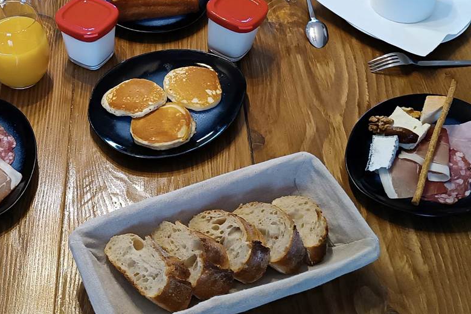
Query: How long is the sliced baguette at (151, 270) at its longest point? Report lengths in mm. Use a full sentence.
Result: The longest visible dimension of the sliced baguette at (151, 270) is 105 millimetres.
